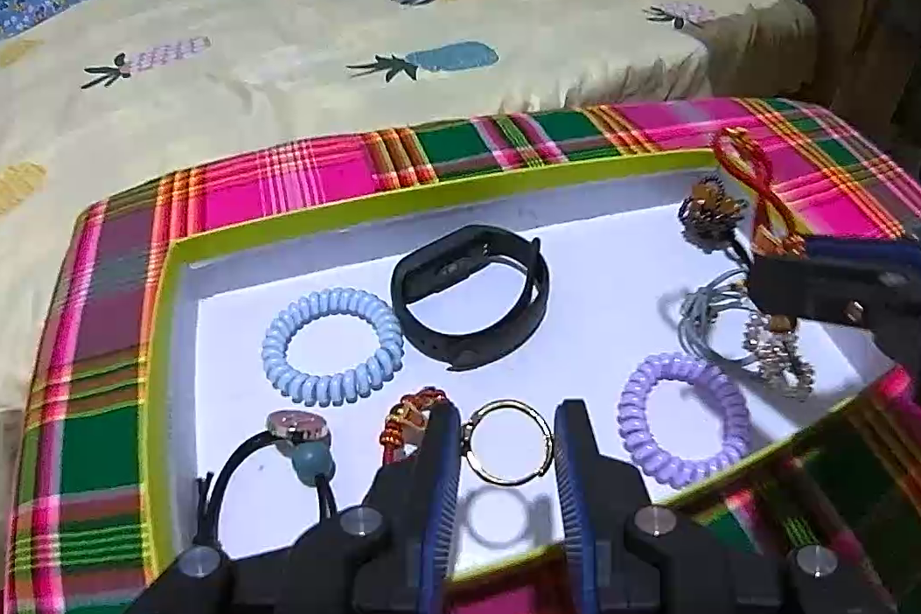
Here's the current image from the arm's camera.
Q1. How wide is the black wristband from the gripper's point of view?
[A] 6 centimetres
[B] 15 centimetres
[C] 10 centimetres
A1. [A] 6 centimetres

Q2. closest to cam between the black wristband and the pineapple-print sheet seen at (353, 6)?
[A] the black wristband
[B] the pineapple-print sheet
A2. [A] the black wristband

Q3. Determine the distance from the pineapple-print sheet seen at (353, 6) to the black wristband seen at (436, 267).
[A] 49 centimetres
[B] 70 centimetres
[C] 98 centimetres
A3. [B] 70 centimetres

